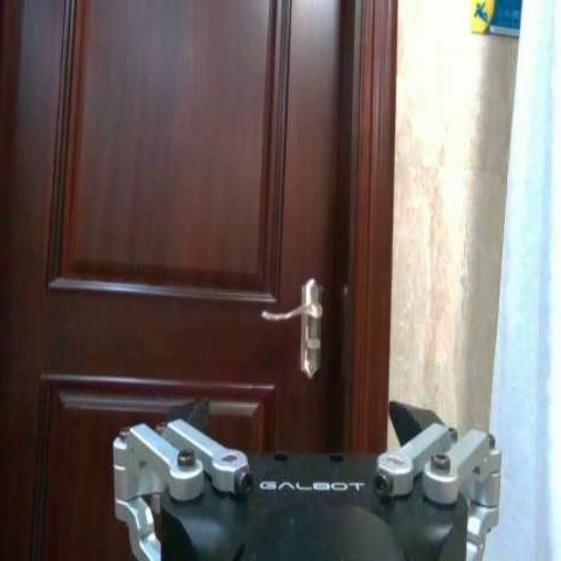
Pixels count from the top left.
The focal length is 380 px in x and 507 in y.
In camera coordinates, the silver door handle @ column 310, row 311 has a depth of 0.74m.
